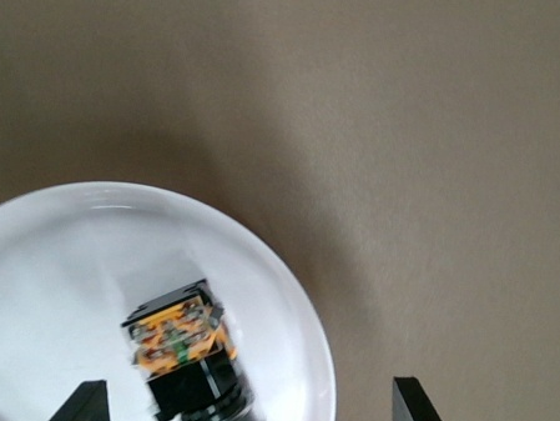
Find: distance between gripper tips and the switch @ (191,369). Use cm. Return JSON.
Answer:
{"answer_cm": 3.3}
